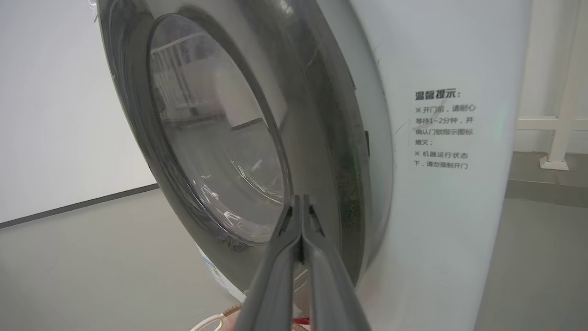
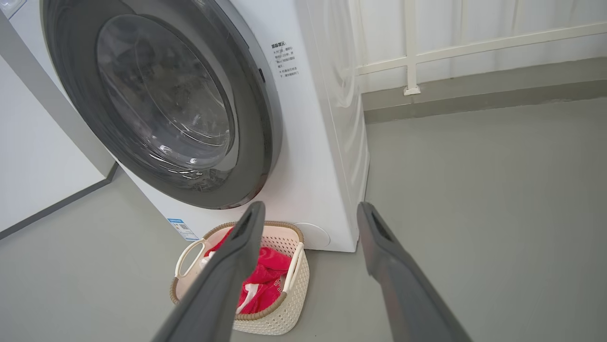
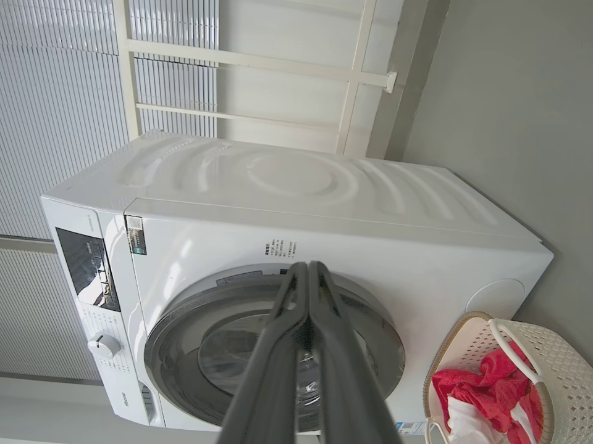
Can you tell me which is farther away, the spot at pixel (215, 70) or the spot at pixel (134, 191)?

spot at pixel (215, 70)

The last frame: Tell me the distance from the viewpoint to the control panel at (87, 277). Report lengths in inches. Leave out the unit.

20.7

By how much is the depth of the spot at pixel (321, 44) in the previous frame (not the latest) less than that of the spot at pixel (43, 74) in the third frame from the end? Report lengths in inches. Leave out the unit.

27.5

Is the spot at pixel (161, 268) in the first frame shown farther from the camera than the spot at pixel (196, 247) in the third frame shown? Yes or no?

yes

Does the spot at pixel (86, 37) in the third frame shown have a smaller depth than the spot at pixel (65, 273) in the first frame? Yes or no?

no

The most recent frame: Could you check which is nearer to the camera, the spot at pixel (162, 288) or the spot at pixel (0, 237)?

spot at pixel (162, 288)

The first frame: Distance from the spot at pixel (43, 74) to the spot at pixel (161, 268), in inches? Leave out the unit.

47.1

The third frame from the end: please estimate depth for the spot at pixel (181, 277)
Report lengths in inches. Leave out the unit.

32.2

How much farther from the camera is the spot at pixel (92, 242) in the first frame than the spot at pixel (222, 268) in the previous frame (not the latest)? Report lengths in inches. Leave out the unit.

44.7

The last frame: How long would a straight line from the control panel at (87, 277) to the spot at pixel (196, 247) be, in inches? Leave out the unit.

8.7

